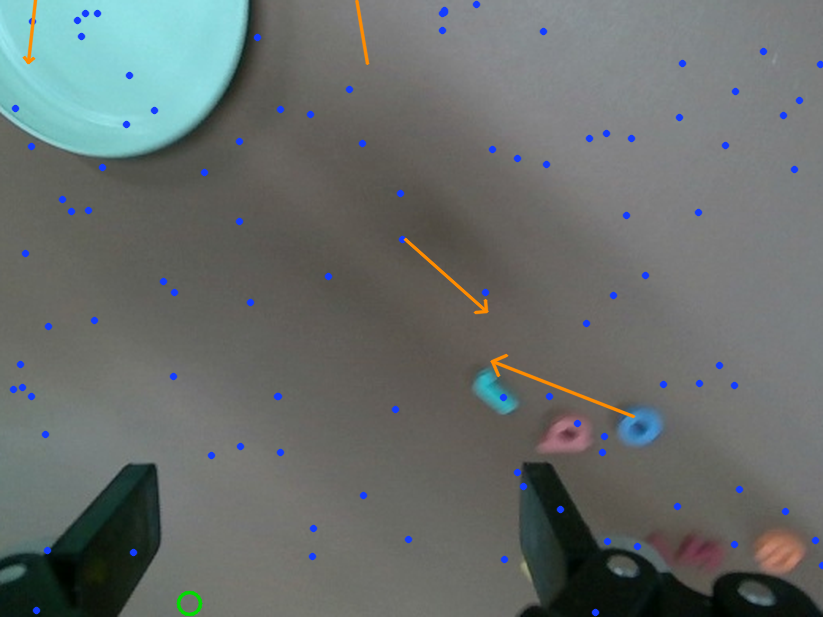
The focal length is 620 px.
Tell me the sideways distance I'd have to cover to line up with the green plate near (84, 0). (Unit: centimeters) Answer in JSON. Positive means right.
{"right_cm": -17.1}
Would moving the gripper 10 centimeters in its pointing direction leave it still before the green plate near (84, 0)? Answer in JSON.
{"estimate": true}
